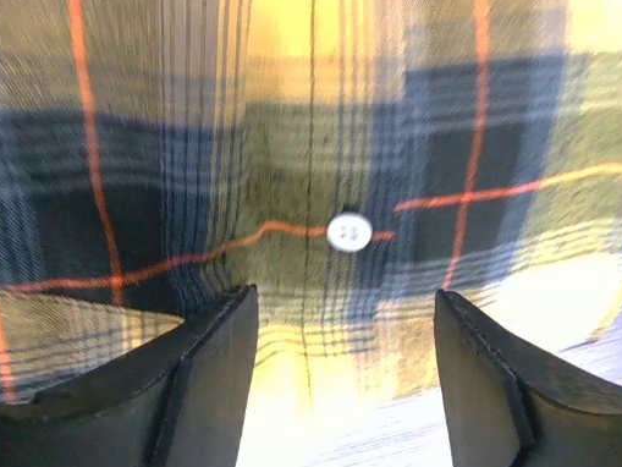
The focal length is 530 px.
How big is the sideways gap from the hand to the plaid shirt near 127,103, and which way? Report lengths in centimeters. Around 6.1 cm left.
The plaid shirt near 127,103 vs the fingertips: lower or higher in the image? The plaid shirt near 127,103 is higher in the image.
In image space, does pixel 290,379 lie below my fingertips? Yes.
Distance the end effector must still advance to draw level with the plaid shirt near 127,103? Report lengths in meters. 0.041 m.
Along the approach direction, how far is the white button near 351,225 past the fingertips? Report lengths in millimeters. 38 mm along the approach axis.
